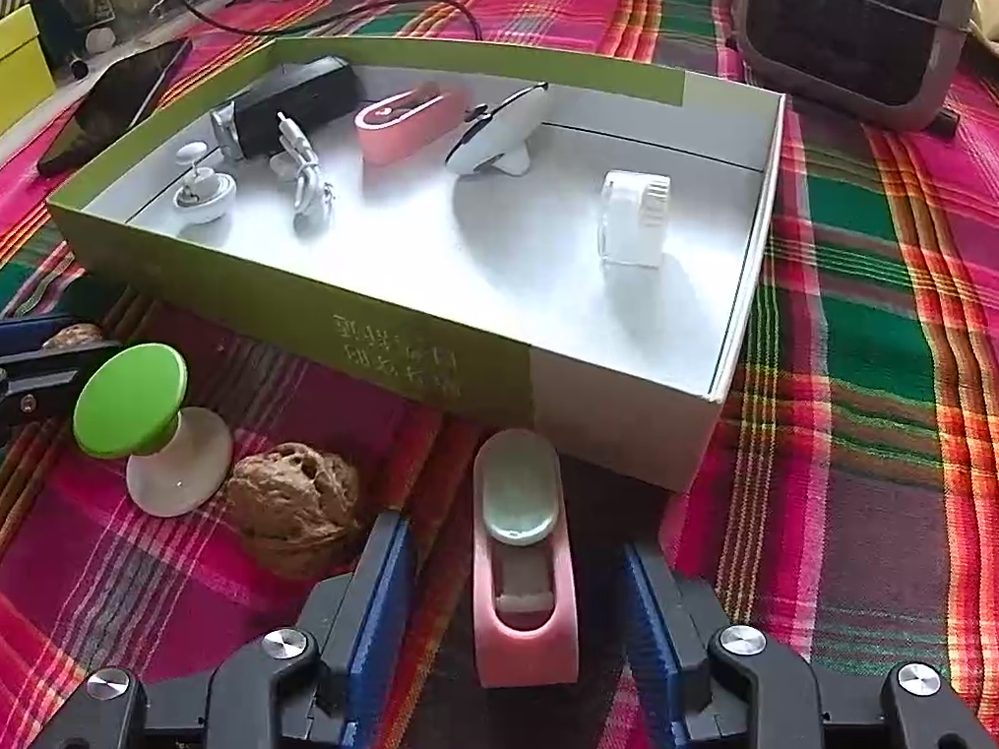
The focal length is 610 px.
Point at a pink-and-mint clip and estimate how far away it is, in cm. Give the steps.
Pixel: (523, 579)
Edge pixels: (473, 560), (569, 554)
Apparent size = √((569 - 473)² + (560 - 554)²) = 96 px
Real size ≈ 1.7 cm
Depth = focal length · real size / apparent size = 610 · 1.7 / 96 = 10.8 cm
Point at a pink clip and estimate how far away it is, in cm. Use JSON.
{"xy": [424, 112], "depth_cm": 22.1}
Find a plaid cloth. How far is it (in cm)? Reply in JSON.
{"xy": [977, 460], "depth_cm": 12.9}
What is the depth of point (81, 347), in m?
0.140
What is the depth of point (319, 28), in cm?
36.4
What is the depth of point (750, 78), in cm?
27.2
